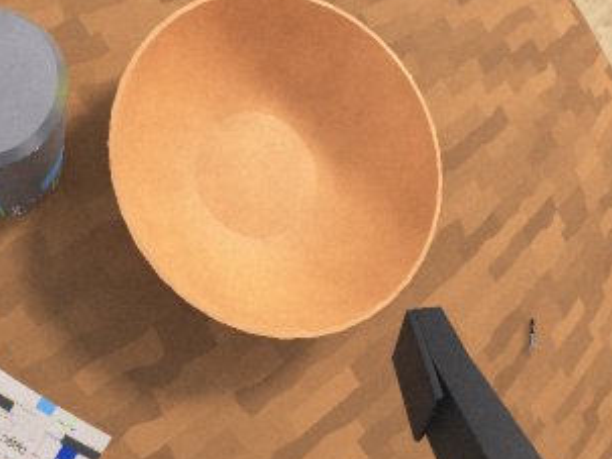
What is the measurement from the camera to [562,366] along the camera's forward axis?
17.30 inches

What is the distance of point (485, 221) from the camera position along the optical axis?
41.8cm

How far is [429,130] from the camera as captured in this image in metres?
0.326

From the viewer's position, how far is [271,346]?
0.328 m

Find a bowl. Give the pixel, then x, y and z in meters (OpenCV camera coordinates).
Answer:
(275, 162), at (-0.019, -0.042, 0.340)

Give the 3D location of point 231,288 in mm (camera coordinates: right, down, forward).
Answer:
(-40, 32, 296)

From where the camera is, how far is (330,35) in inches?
12.70

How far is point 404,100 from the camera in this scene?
33.1cm

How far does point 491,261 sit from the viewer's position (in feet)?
1.362

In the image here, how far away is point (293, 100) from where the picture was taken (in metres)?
0.347

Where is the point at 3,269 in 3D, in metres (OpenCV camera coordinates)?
(-0.163, 0.028, 0.265)
